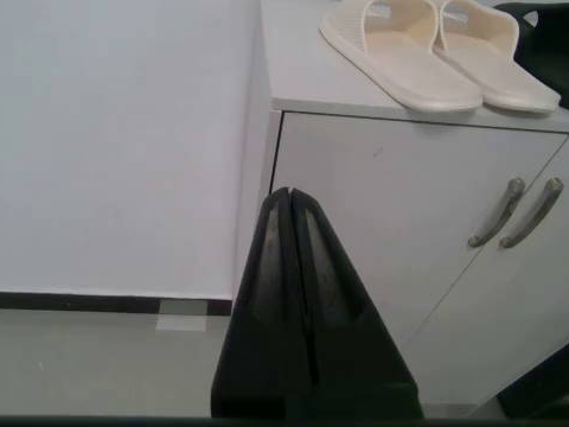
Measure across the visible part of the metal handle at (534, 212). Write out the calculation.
Real size ≈ 9.2 cm
Edge pixels: (507, 248), (561, 180)
Size in the image = √((561 - 507)² + (248 - 180)²) = 87 px
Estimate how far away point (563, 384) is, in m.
0.767
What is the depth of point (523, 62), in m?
0.378
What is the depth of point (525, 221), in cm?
40.7
